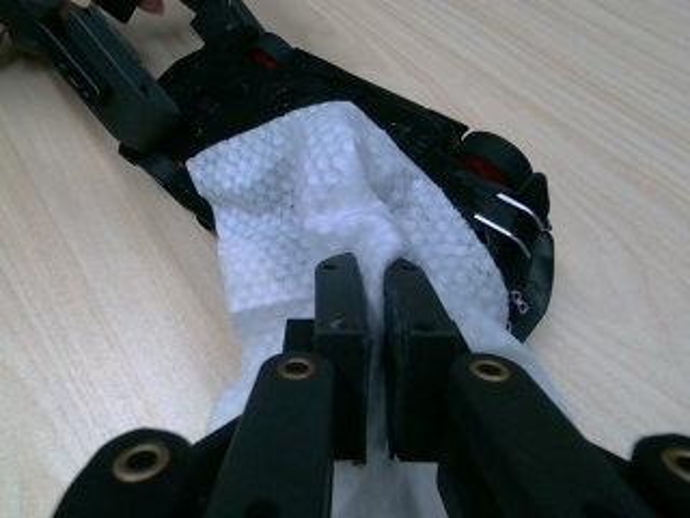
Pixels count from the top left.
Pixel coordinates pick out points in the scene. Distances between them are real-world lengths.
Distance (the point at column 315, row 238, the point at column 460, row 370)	49 millimetres.
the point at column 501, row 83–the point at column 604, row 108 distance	42 millimetres.
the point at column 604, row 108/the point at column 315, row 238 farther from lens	The point at column 604, row 108.
